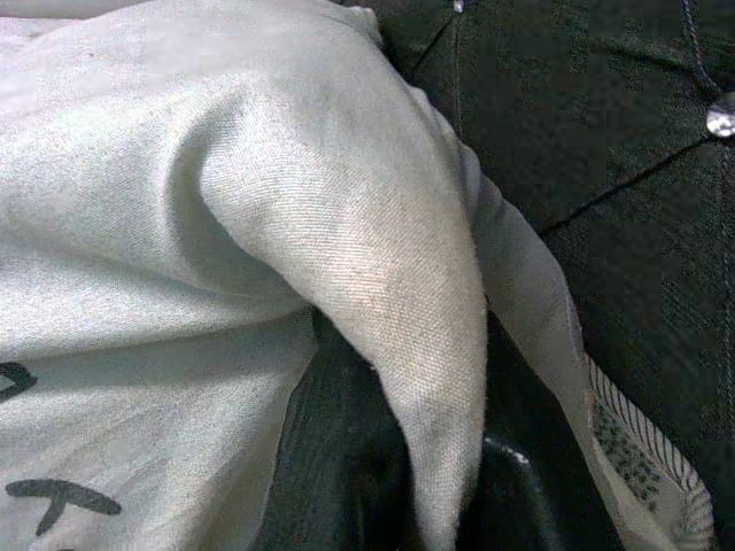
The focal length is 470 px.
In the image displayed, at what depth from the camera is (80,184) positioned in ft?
0.213

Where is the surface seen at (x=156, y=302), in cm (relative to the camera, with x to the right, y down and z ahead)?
(-3.6, 0.5, 7.9)

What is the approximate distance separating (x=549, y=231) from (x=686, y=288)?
0.096 m

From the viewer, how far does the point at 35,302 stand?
0.266 ft

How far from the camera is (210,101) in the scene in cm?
6.3

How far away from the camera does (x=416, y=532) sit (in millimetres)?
58

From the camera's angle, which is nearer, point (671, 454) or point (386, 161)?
point (386, 161)

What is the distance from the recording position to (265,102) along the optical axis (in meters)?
0.063

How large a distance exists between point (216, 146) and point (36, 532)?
3.19 inches

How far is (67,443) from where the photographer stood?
3.51 inches

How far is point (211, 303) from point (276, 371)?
2.0cm

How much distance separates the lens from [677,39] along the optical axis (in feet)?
0.732

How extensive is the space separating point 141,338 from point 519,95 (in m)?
0.317

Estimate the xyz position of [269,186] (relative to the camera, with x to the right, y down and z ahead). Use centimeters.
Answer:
(-1.3, -1.1, 6.0)

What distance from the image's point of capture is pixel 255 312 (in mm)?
82

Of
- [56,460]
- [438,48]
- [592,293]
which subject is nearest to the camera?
[56,460]

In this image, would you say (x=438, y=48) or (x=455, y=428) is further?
(x=438, y=48)

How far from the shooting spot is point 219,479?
9.0 cm

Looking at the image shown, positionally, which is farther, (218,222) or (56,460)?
(56,460)

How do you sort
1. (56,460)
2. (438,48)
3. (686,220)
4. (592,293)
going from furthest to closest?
(438,48) > (592,293) > (686,220) > (56,460)

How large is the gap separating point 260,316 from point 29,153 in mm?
41

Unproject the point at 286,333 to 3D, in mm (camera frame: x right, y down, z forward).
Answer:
(-16, 12, 92)

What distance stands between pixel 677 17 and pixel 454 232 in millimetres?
237
